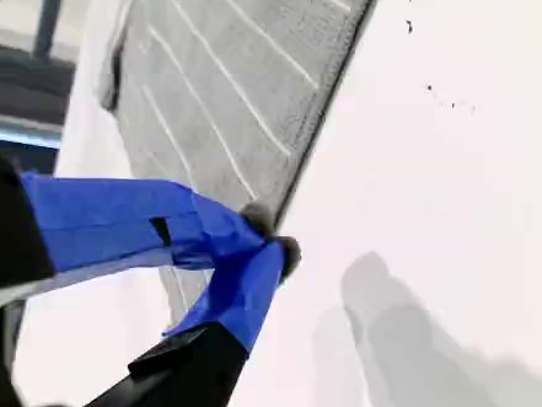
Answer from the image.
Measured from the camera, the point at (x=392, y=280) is 5.6 inches away.
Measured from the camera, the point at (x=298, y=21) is 7.7 inches away.
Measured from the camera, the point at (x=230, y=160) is 9.3 inches away.
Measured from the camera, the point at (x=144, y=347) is 12.5 inches away.
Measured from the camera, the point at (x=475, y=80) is 4.9 inches away.
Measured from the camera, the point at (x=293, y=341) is 7.1 inches away.
